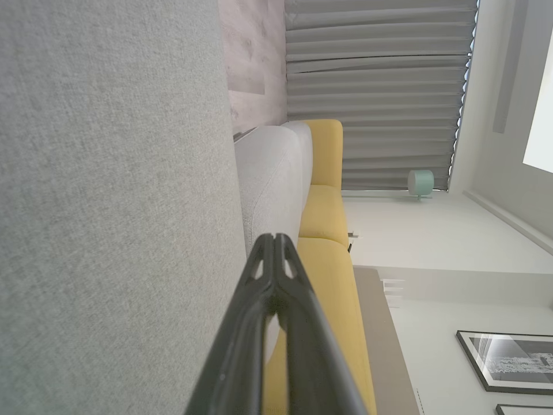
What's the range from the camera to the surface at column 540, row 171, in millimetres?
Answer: 2455mm
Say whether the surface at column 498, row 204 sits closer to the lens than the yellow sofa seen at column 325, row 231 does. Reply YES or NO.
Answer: NO
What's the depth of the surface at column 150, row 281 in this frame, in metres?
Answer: 0.171m
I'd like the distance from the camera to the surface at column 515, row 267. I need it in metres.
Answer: 1.943m
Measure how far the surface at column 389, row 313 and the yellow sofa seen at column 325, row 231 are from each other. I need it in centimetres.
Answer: 61.6cm
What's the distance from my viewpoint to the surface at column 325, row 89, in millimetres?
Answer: 3432mm
